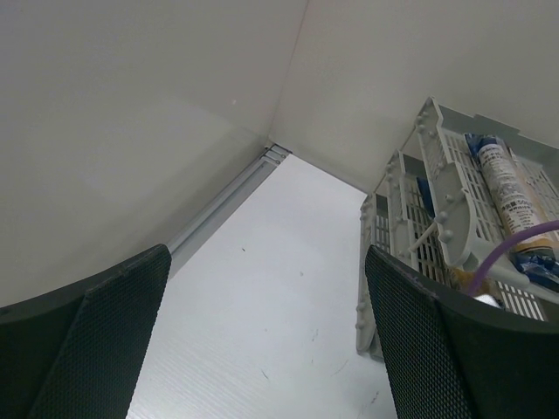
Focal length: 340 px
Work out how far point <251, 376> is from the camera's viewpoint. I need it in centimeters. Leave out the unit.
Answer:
41.6
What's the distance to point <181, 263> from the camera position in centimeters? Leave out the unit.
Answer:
50.8
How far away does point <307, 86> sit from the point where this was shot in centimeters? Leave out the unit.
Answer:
68.7
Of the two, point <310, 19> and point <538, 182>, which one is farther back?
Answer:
point <310, 19>
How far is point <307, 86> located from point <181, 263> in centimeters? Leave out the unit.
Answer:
42.4
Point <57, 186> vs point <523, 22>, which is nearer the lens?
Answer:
point <57, 186>
